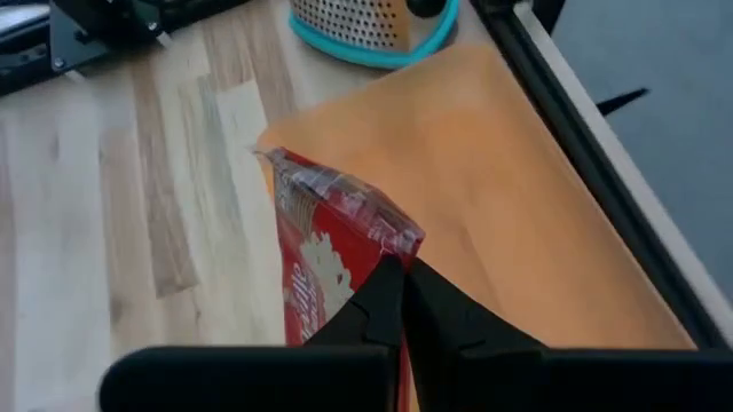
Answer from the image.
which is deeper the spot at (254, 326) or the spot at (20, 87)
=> The spot at (20, 87).
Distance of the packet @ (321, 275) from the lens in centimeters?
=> 14.2 cm.
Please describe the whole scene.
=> A dark gripper at the bottom of the view is at a shiny red package, above a surface with a wood-plank pattern. A flat orange-tan sheet or envelope lies behind the package, and a perforated metal object with a turquoise edge is at the top. There are dark rails or frame parts at the upper left and along the right, with a grey area beyond the right edge.
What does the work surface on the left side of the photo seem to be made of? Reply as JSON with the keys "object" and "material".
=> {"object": "work surface", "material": "wood or wood-look laminate"}
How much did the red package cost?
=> I can't tell from the photo what the red package cost.
